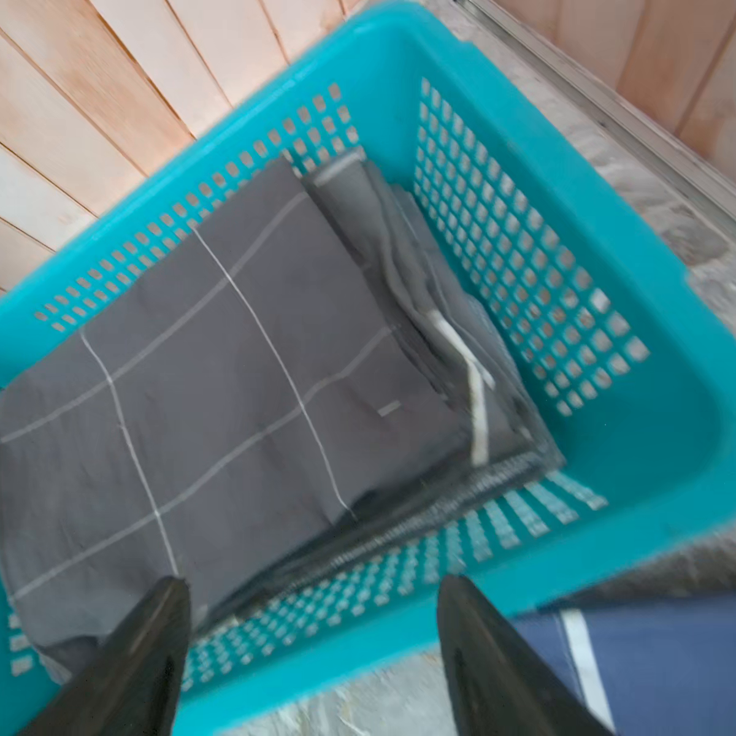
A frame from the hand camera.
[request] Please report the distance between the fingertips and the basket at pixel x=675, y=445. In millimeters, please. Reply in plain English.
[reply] The basket at pixel x=675, y=445 is located 128 millimeters from the end effector's fingertips.
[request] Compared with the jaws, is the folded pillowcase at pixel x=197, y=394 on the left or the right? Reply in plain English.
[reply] To grasp the folded pillowcase at pixel x=197, y=394, the jaws have to slide left.
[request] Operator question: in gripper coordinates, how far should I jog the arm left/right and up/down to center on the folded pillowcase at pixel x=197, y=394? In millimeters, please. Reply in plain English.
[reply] The in-plane displacement from the gripper axis to the folded pillowcase at pixel x=197, y=394 amounts to 75 millimeters to the left and 34 millimeters down.
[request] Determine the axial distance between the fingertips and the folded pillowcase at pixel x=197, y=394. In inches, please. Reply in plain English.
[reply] Along where the gripper points, the separation between its tips and the folded pillowcase at pixel x=197, y=394 is 5.7 inches.
